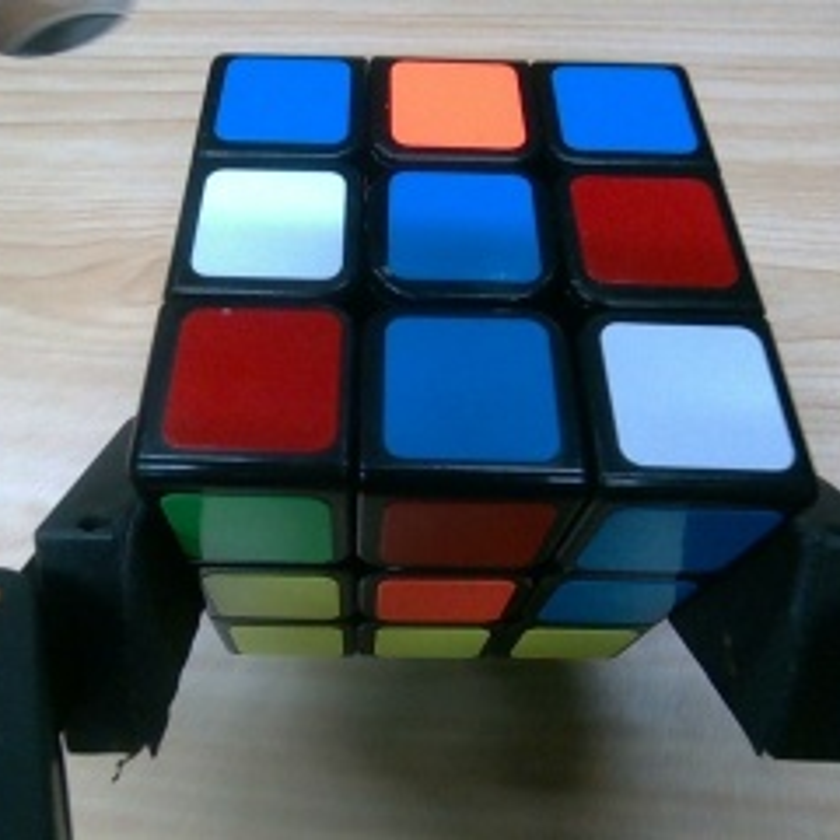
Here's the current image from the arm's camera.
Query: Quick check: width of the scrambled puzzle cube?
Result: 5.4 cm or so.
Query: Compute the depth of the scrambled puzzle cube in camera coordinates.
Result: The scrambled puzzle cube sits about 6.1 cm away.
